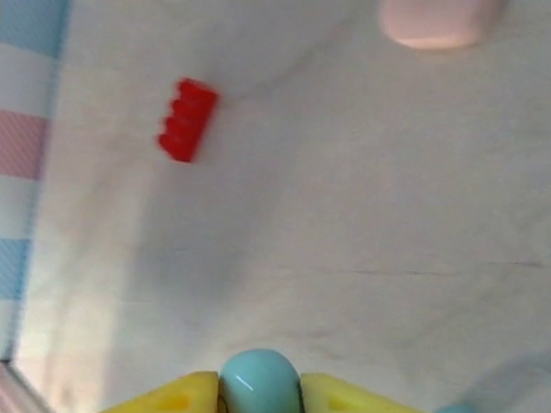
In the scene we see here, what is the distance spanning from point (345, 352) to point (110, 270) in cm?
30.2

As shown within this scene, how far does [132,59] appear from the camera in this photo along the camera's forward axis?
21.90 inches

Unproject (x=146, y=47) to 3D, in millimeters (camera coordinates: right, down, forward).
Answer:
(-128, -158, 537)

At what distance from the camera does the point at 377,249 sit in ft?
1.046

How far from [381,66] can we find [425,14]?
5.1 cm

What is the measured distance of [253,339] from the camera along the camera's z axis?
385 millimetres

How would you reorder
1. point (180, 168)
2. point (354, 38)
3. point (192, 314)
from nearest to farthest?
point (354, 38) → point (192, 314) → point (180, 168)

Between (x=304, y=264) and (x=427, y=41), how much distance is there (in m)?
0.156

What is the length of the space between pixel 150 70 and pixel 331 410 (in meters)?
0.496

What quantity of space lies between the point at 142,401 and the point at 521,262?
0.226 meters

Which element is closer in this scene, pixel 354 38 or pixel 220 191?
pixel 354 38

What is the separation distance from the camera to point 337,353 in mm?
332

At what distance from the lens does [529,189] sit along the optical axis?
26.1 centimetres

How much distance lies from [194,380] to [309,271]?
0.271m

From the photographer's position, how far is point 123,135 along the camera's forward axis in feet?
1.819

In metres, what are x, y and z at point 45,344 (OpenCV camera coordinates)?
(-0.275, 0.165, 0.642)

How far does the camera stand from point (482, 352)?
0.270 m

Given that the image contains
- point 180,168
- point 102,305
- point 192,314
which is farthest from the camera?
point 102,305

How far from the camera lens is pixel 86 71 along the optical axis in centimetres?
63.5

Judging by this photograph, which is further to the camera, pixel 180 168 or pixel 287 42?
pixel 180 168

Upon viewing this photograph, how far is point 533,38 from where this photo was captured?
0.266m

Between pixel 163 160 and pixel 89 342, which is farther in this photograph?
pixel 89 342

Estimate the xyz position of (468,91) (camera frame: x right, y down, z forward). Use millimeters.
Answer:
(100, -60, 287)
